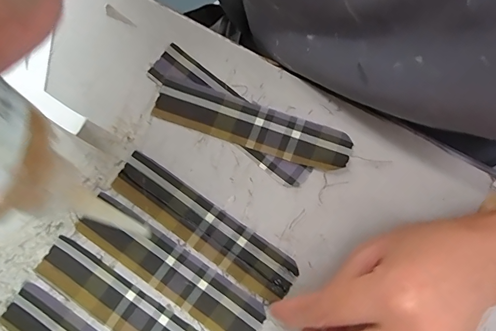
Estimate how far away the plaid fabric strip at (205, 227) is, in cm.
26.0
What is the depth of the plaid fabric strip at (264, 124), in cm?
27.1
